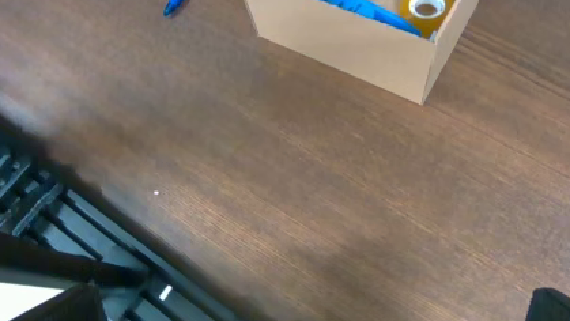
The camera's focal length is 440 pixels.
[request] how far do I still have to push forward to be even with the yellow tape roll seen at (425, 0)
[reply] About 0.404 metres.
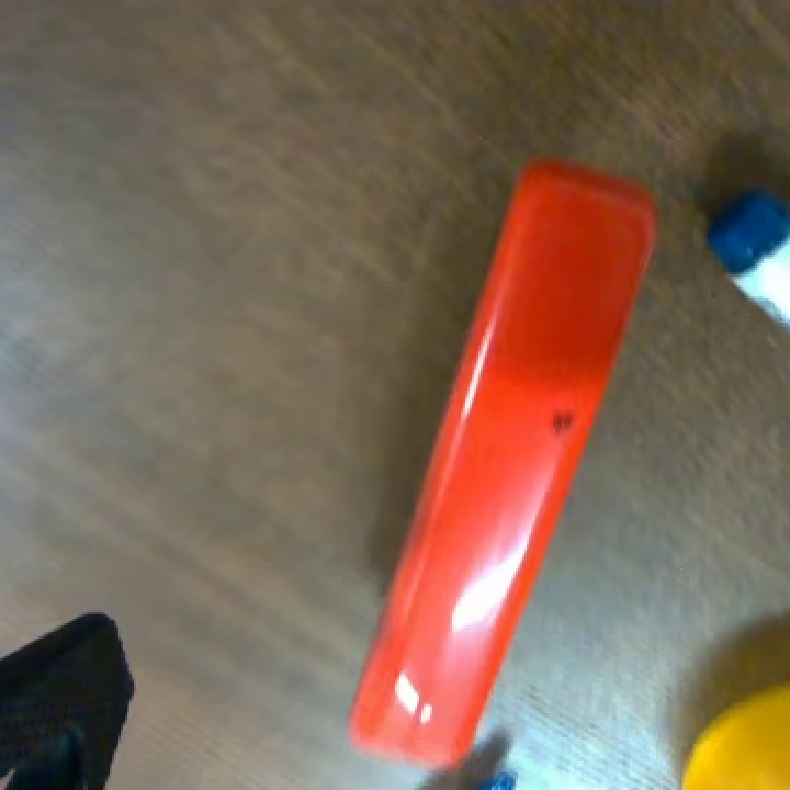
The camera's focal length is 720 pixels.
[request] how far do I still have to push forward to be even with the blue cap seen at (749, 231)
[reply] About 0.051 metres.
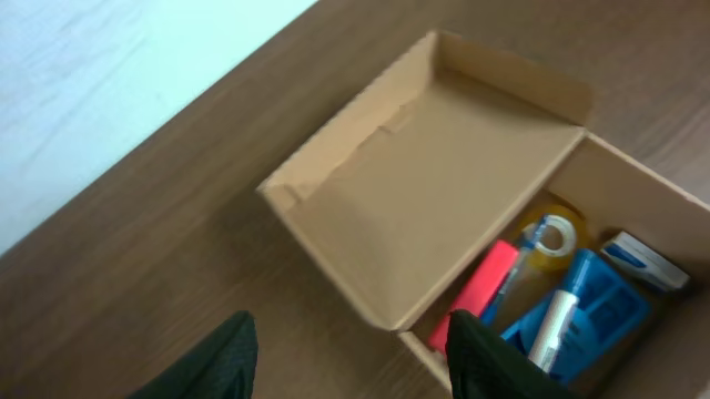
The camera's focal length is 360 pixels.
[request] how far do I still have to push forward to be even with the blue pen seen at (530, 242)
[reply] About 0.186 metres.
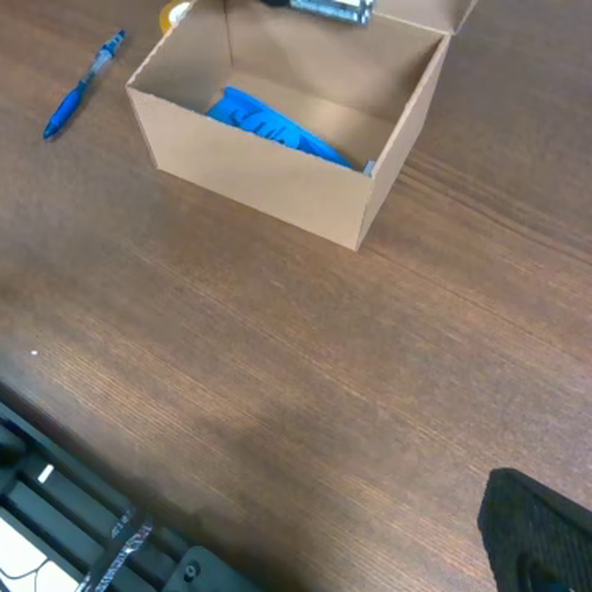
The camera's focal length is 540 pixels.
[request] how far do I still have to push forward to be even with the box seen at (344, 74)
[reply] About 0.420 metres.
